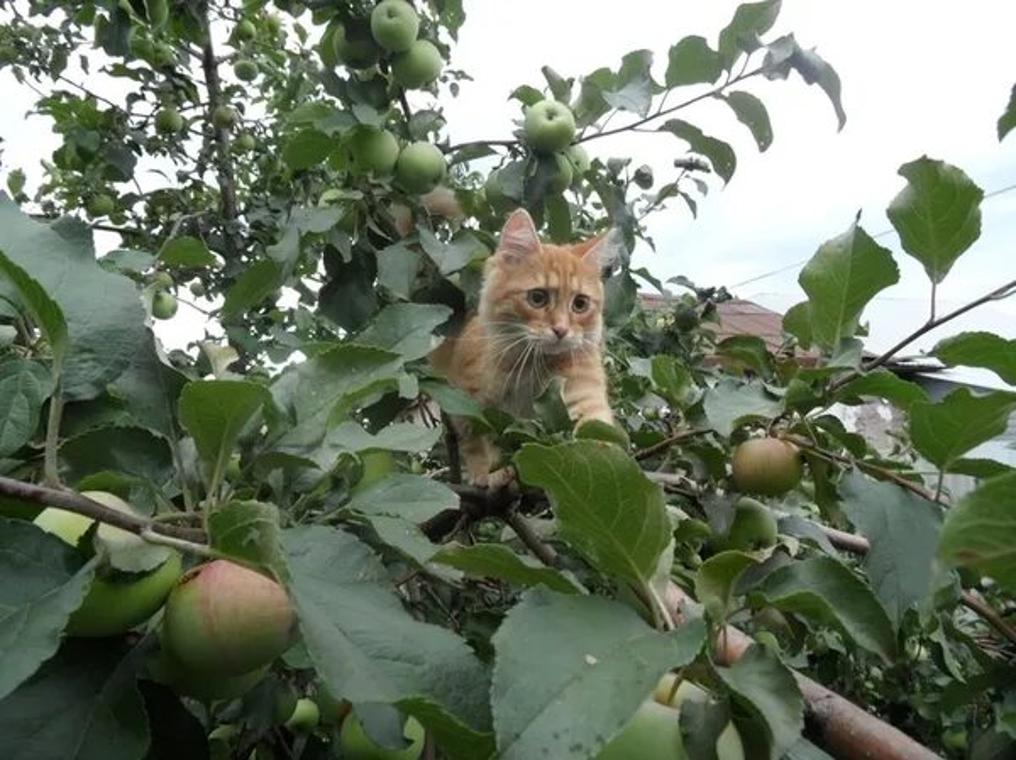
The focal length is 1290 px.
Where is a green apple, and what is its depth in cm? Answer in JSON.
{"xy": [109, 586], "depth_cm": 56.8}
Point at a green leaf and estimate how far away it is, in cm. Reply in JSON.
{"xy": [601, 505], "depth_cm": 57.4}
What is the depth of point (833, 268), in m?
0.761
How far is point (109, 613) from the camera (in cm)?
57.5
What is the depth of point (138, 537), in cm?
57.3
